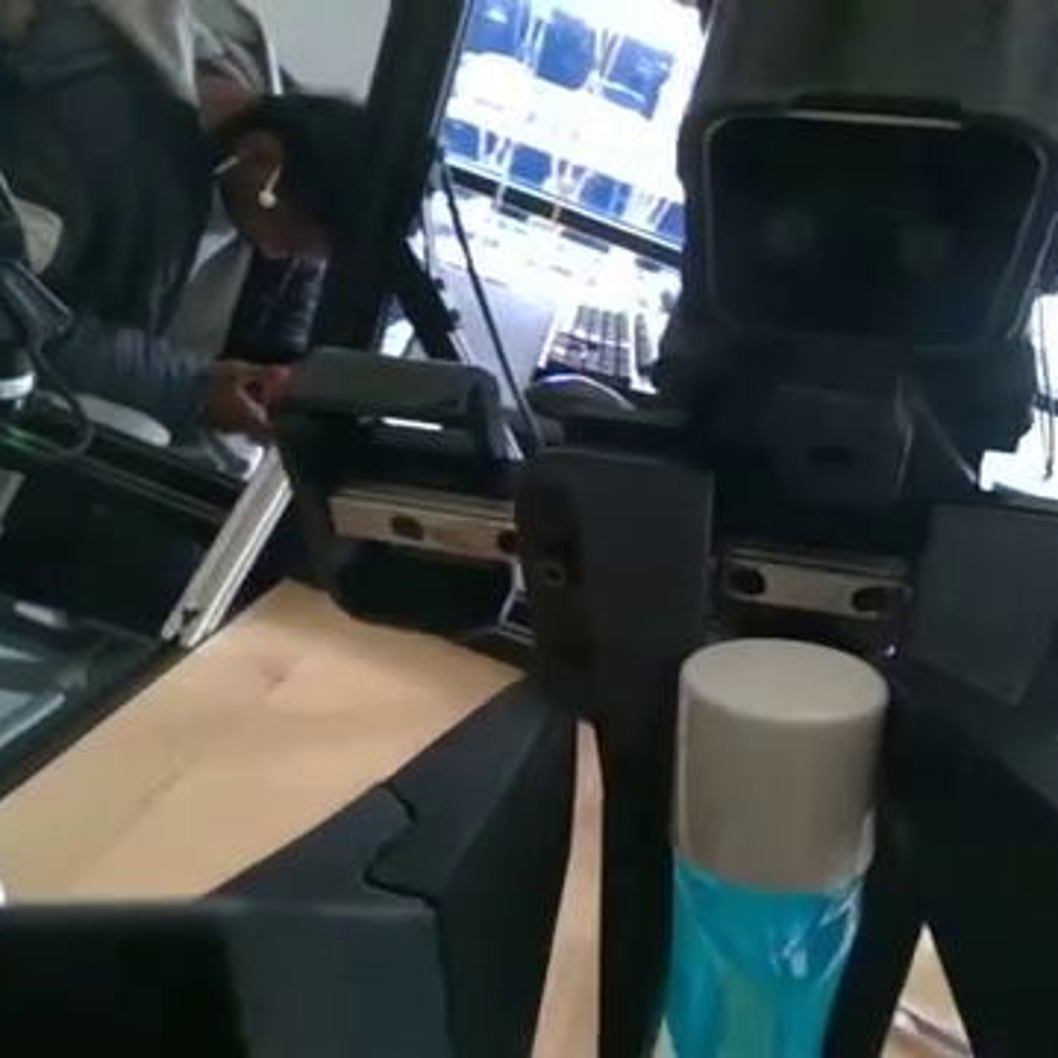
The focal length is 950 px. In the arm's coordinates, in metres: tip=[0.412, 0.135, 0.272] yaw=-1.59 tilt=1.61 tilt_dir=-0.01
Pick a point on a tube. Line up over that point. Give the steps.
Tube: at (768, 880)
Spot straight below the gripper: (672, 860)
Error right in the image ≈ 0.005 m
Error up in the image ≈ -0.017 m
Image right, in the arm's axes = (cos(yaw), sin(yaw)) = (cos(-1.59), sin(-1.59)) = (-0.019, -1.000)
Image up, in the arm's axes = (-sin(yaw), cos(yaw)) = (1.000, -0.019)
Move = error right * image right + error up * image up = 0.005 * (-0.019, -1.000) + (-0.017) * (1.000, -0.019) = (-0.017, -0.005) m
New position = tip + move = (0.412, 0.135) + (-0.017, -0.005) = (0.395, 0.130) m
Length of the move = sqrt((-0.017)^2 + (-0.005)^2) = 0.018 m
Lined up before the move (within 0.02 m)? 0.018 < 0.02, so yes
